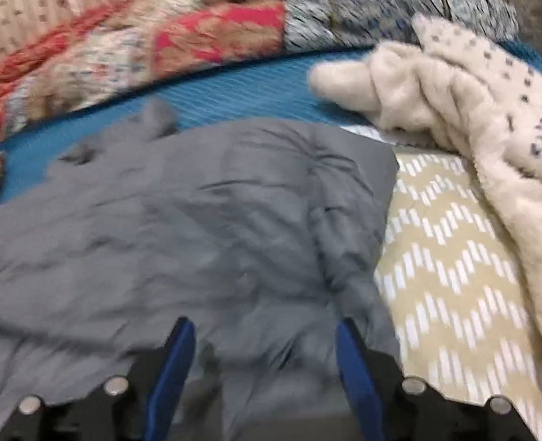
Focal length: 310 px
Input: Estimate the real-world distance between the spot at (138, 15) and the spot at (27, 89). (Unit: millimeters) Use a full sentence.
Output: distance from the spot at (138, 15) to the spot at (27, 89) is roughly 375 millimeters
Input: Which of the spot at (318, 392) or the spot at (159, 302) is the shorter distance from the camera? Use a full sentence.
Output: In the depth comparison of the spot at (318, 392) and the spot at (159, 302), the closer one is the spot at (318, 392).
Input: Determine whether the spot at (223, 158) is located at a distance greater than 400 millimeters from the camera. Yes or no?
Output: no
Input: How far does the spot at (138, 15) lie from the point of view of this shot? (Unit: millimeters) Use a full sentence.
Output: The distance between the lens and the spot at (138, 15) is 706 millimeters.
Input: Find the depth of the spot at (347, 307). (Unit: millimeters) Use a full sentence.
Output: The spot at (347, 307) has a depth from the camera of 138 millimeters.
Input: What's the z-distance of the spot at (487, 243) from the camera? (Unit: millimeters) Use a full sentence.
Output: In this image, the depth of the spot at (487, 243) is roughly 170 millimeters.
